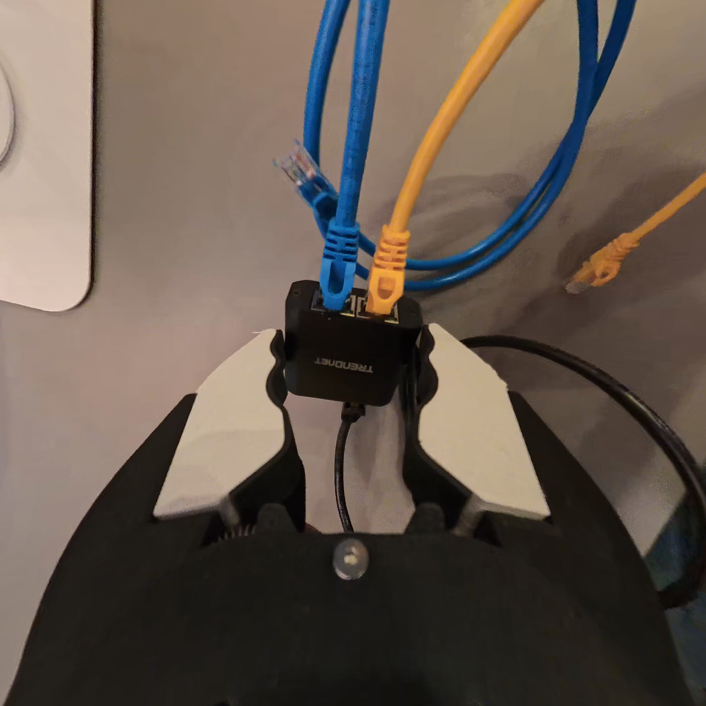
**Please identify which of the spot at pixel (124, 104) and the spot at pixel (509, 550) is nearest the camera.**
spot at pixel (509, 550)

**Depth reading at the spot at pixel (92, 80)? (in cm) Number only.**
17.0

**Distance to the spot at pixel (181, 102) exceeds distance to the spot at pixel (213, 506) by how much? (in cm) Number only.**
11.2

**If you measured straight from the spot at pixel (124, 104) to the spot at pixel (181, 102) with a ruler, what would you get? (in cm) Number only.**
3.4

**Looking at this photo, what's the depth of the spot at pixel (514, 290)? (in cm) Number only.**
19.1

